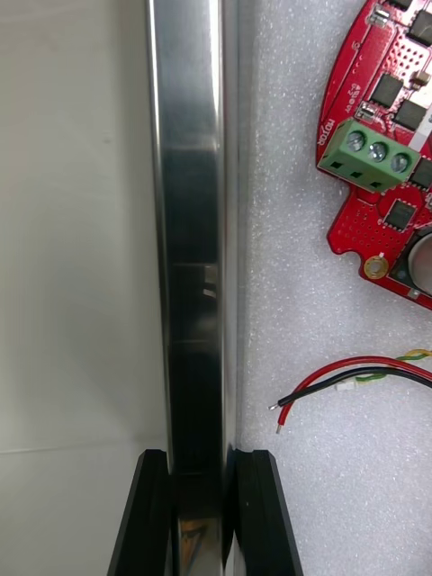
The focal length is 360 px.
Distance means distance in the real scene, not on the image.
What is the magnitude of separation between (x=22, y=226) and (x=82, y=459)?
74mm

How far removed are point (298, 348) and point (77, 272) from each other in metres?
0.066

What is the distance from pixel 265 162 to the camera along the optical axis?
89 millimetres

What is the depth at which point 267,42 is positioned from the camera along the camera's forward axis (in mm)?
82

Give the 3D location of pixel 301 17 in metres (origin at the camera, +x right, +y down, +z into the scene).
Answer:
(0.022, -0.062, 0.081)

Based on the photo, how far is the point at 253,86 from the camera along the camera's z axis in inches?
3.30

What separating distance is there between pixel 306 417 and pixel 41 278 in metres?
0.088

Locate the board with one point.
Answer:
(395,153)

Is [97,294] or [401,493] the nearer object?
[97,294]

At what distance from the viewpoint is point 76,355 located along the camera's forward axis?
4.00 inches

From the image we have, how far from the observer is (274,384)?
10.7 cm

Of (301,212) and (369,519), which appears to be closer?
(301,212)

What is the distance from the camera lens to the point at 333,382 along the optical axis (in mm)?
107

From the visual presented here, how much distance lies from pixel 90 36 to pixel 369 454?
0.469 feet

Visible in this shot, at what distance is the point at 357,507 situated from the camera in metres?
0.122

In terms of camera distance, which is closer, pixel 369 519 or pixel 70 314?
pixel 70 314

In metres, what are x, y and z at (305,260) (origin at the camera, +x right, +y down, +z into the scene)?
(0.026, -0.007, 0.097)

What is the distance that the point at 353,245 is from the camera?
0.095m
